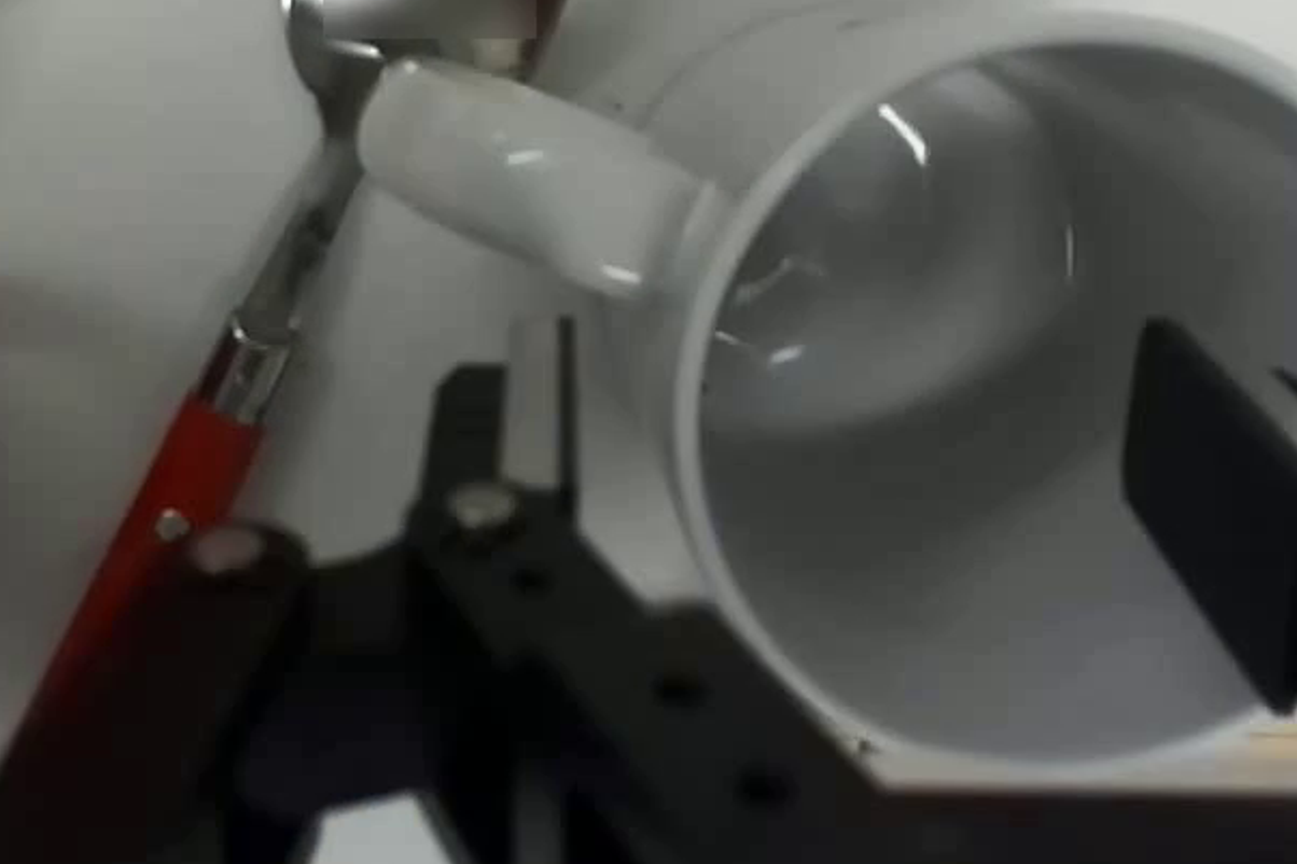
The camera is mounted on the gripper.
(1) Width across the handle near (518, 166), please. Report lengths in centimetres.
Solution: 1.8 centimeters
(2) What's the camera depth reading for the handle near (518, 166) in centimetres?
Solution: 17.7 centimeters
